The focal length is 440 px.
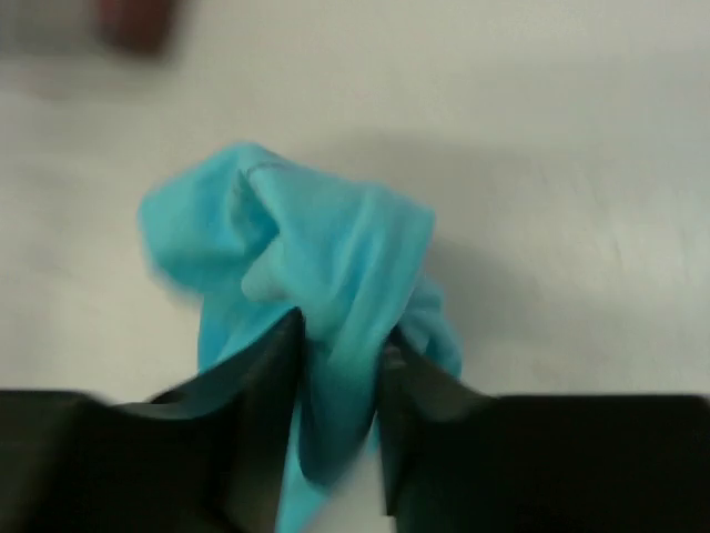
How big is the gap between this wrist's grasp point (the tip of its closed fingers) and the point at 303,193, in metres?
0.046

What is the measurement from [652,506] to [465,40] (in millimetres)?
301

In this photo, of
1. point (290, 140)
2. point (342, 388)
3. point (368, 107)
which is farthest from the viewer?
point (290, 140)

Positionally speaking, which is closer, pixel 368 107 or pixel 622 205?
pixel 622 205

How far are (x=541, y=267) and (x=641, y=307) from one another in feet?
0.176

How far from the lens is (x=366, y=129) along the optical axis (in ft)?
1.009

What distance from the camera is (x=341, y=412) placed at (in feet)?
0.411

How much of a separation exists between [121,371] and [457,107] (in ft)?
1.280

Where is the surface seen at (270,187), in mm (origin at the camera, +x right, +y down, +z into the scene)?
(-30, -31, 155)

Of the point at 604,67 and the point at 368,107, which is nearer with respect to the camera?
the point at 604,67

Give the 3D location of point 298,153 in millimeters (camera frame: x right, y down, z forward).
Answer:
(-44, -92, 335)

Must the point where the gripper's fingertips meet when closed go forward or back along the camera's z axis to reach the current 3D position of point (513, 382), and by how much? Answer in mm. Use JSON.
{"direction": "forward", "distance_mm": 106}

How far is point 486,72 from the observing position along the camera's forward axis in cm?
26.9

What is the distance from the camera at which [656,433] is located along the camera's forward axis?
3.2 cm

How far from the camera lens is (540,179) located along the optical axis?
252mm

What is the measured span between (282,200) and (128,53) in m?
0.409

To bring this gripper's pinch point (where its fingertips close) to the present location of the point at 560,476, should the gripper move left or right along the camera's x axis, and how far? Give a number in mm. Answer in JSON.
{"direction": "right", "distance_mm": 21}

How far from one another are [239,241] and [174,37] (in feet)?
1.131

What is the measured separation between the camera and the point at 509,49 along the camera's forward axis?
0.863ft

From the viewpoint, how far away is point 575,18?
0.247 metres

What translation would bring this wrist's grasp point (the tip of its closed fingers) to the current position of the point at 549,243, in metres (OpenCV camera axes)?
(0.118, -0.033, 0.099)

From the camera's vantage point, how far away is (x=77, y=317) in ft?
1.532

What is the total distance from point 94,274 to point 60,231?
0.085 metres

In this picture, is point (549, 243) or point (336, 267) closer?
point (336, 267)

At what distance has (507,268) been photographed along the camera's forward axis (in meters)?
0.260

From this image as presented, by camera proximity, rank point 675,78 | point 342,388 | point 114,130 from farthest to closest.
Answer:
point 114,130
point 675,78
point 342,388

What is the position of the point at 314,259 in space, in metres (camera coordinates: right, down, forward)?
(-0.013, -0.004, 0.137)
